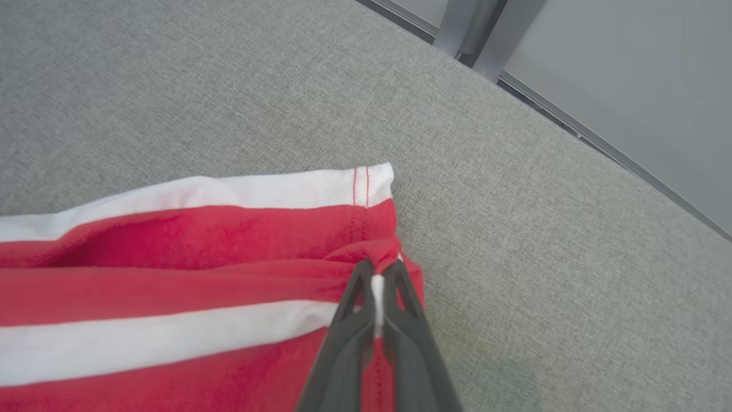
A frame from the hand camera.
**Question:** What depth would a depth sensor at the camera report for the spot at <231, 67>?
**Answer:** 17.6 centimetres

**Question:** Is the spot at <647, 383> less than 30 centimetres out from the lens? Write 1 for yes and 0 for no.
**Answer:** 1

**Question:** Can you tell me whether the spot at <193, 3> or the spot at <399, 214> is closer to the camera?
**Answer:** the spot at <399, 214>

**Question:** Is the spot at <457, 362> at a shallower depth than the spot at <162, 73>? Write 1 for yes and 0 for no.
**Answer:** 1

**Question:** Quick one: depth of the spot at <498, 277>?
**Answer:** 15.1 centimetres

**Question:** So how far is the spot at <162, 73> from the spot at <457, 362>?
**Answer:** 19.9 centimetres

